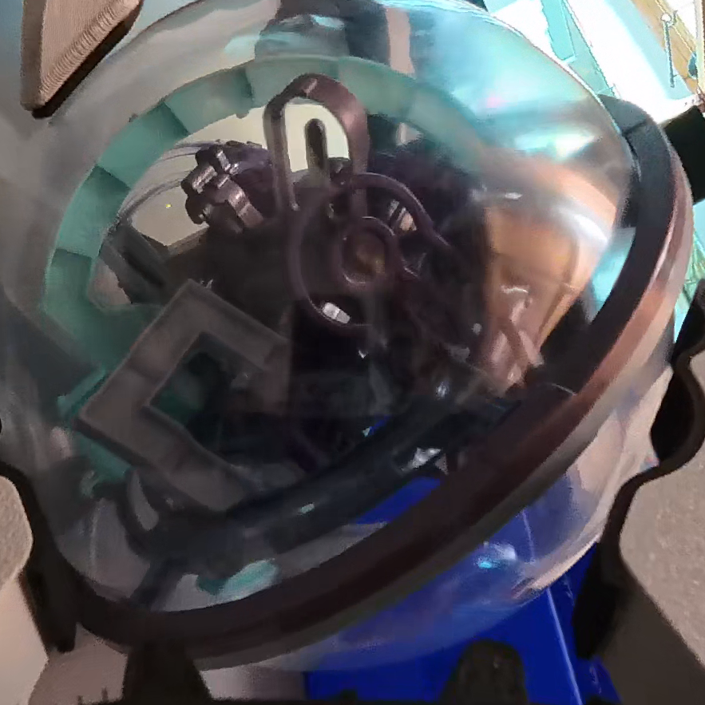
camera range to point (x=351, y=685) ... 25 centimetres
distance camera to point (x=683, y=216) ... 11 centimetres
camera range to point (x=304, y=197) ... 11 centimetres
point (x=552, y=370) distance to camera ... 10 centimetres
